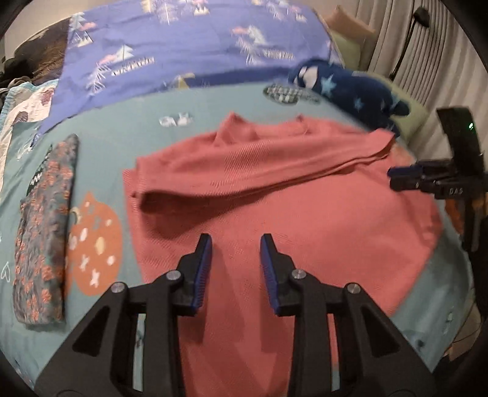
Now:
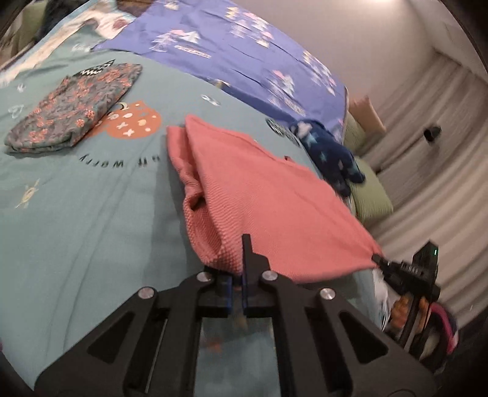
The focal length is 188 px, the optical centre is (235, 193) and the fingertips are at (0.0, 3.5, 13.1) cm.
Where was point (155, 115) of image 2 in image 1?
[110, 217]
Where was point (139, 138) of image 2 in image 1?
[107, 284]
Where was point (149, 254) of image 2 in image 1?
out of view
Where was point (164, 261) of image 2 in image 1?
out of view
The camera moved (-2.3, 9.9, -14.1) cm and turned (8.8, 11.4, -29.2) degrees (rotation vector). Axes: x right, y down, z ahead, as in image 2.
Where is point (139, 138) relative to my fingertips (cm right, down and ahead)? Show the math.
Match in image 1: (107, 284)
Lens distortion: too large to triangulate
Estimated depth ≈ 22.5 cm
Right of the camera ≈ -13.1 cm
Down from the camera ≈ -7.5 cm
Offset = (right, down, depth) - fingertips = (-13.1, -7.5, 22.5) - (0.0, 3.5, 13.1) = (-13.1, -11.0, 9.4) cm
Would closing now pinch that exact spot? no
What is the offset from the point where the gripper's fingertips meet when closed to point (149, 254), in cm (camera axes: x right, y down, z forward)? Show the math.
Match in image 1: out of view, so can't triangulate
Estimated depth ≈ 14.3 cm
Right of the camera ≈ -7.4 cm
Down from the camera ≈ 5.3 cm
Offset = (right, down, depth) - fingertips = (-7.4, 5.3, 14.3) - (0.0, 3.5, 13.1) = (-7.4, 1.8, 1.2) cm
Would closing now pinch that exact spot? no
